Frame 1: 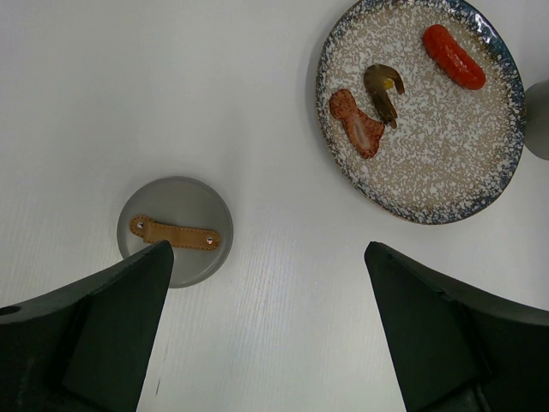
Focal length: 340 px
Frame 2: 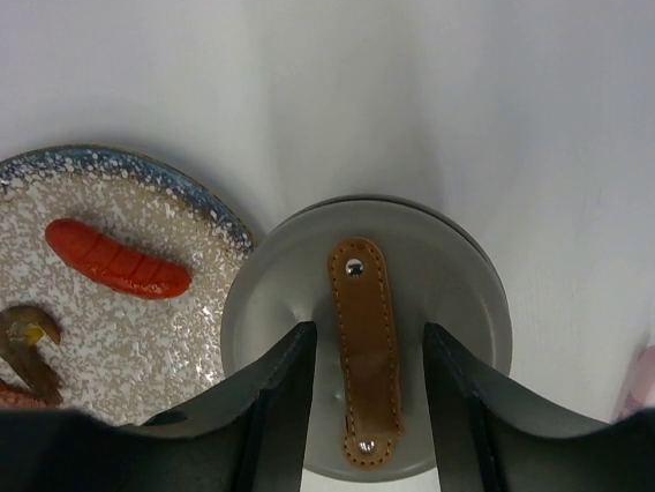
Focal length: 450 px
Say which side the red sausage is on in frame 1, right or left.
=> right
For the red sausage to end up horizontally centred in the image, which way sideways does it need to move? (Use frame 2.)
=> right
